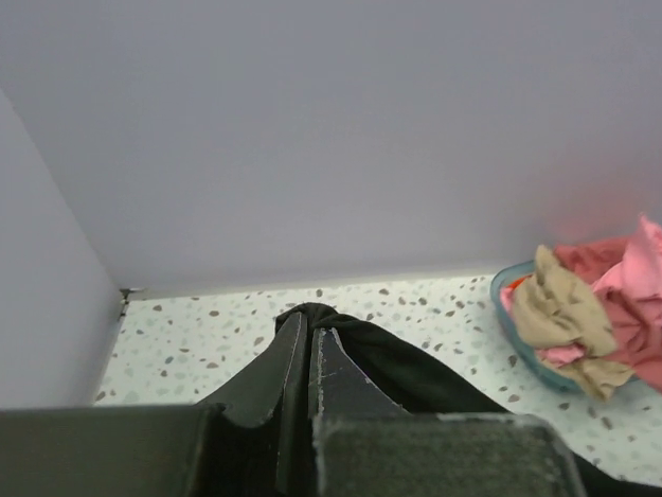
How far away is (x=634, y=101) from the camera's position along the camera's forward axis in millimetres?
638

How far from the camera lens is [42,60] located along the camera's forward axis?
1.807 feet

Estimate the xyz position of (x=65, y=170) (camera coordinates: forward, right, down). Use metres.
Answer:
(0.662, -0.427, -0.126)

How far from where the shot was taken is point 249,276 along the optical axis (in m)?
0.849

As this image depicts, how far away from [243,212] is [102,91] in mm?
278

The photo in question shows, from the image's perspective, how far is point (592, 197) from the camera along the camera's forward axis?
765mm

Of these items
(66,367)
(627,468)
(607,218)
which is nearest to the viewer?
(627,468)

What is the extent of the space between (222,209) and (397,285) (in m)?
0.369

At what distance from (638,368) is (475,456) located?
740mm

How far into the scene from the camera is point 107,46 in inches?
21.38

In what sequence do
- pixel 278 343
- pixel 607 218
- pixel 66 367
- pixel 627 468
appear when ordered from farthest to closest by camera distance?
pixel 607 218 → pixel 66 367 → pixel 627 468 → pixel 278 343

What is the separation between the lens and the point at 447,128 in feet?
2.139

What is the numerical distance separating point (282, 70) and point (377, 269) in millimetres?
439

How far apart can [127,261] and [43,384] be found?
26.6 centimetres

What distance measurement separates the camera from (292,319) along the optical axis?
0.440 ft

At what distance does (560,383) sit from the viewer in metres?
0.611

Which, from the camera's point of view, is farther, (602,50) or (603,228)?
(603,228)

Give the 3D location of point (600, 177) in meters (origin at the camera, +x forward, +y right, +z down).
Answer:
(0.735, 0.486, -0.128)

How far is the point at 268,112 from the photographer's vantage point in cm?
61.9

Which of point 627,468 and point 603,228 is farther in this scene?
point 603,228

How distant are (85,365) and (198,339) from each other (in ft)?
0.627

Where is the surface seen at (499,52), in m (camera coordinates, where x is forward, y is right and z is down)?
(0.576, 0.237, -0.275)

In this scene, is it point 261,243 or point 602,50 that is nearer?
point 602,50
